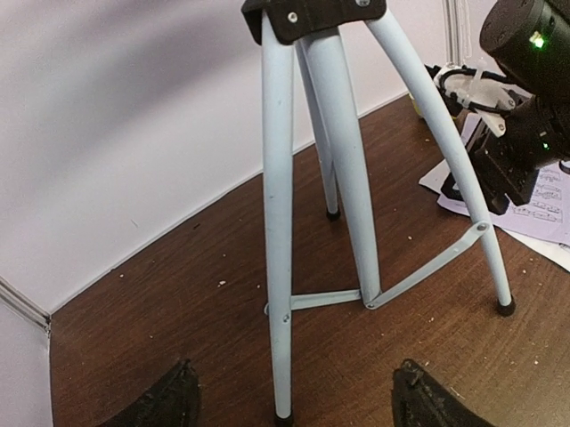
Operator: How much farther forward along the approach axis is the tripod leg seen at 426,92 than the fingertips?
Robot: Around 91 mm.
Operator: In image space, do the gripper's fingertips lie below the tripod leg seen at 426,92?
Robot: Yes.
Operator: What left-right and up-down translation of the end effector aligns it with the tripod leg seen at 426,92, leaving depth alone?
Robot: 68 mm to the right; 92 mm up.
